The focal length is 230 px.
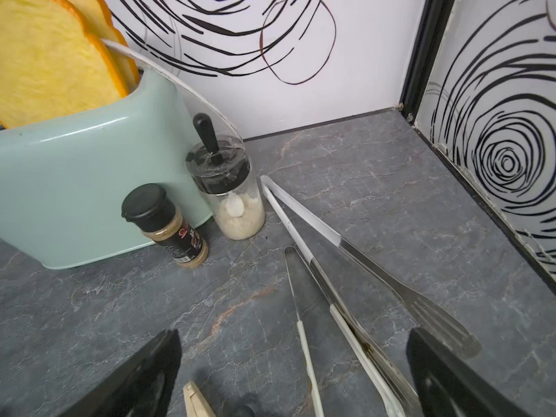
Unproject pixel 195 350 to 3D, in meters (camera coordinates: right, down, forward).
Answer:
(-0.081, 0.132, 0.240)

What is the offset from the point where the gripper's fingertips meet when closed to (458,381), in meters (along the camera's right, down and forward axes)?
(0.045, -0.004, -0.031)

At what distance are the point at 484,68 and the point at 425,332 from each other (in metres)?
0.389

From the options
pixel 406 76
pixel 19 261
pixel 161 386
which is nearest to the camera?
pixel 161 386

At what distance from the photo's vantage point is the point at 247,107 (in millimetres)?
432

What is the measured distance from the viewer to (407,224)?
286 mm

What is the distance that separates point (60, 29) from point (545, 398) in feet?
1.559

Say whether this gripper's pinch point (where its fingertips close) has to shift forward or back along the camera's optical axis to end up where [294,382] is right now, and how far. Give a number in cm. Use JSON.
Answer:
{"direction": "forward", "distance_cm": 11.5}

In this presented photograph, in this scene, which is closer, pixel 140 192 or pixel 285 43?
pixel 140 192

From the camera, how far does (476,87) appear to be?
0.320 m

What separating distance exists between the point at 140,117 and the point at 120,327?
20.7cm

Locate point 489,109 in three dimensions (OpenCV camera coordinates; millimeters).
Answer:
(297, -129, 307)

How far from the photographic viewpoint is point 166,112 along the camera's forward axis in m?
0.232

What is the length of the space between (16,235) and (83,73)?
0.175m

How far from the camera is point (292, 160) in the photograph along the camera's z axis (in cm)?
38.8

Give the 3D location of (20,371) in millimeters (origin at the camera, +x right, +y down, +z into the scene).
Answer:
(-262, 156, 257)

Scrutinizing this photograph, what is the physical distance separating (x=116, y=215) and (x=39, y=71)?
12.8cm

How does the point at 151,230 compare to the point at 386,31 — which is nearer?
the point at 151,230

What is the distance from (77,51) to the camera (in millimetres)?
204

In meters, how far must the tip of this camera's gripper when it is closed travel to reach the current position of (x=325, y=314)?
0.160

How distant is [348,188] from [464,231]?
0.151 m

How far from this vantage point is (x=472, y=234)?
26.4cm

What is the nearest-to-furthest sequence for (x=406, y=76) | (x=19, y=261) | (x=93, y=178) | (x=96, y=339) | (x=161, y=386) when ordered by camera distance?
(x=161, y=386) → (x=93, y=178) → (x=96, y=339) → (x=19, y=261) → (x=406, y=76)

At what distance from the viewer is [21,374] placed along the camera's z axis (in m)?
0.256

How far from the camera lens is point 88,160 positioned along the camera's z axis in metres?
0.218

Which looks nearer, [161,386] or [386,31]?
[161,386]

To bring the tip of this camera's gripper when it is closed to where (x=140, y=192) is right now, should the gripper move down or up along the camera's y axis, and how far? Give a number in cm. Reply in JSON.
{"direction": "up", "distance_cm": 6.5}
